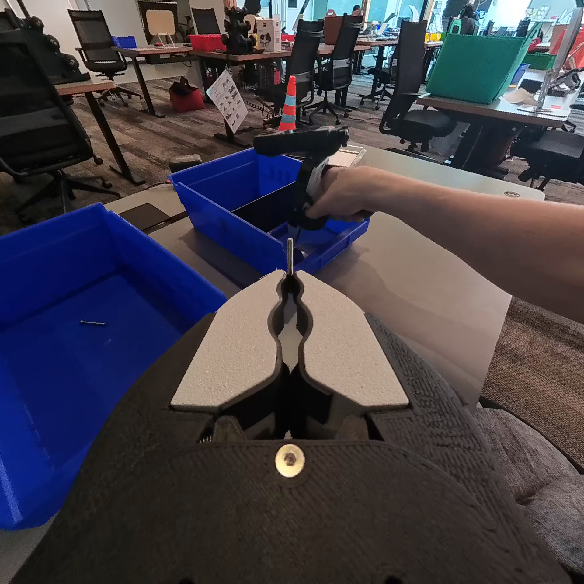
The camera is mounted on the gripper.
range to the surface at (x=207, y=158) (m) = 2.574
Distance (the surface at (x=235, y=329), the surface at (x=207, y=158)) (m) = 2.990
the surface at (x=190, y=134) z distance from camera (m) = 3.085
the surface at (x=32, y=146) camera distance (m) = 1.461
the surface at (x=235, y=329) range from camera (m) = 0.087
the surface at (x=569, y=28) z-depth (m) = 1.113
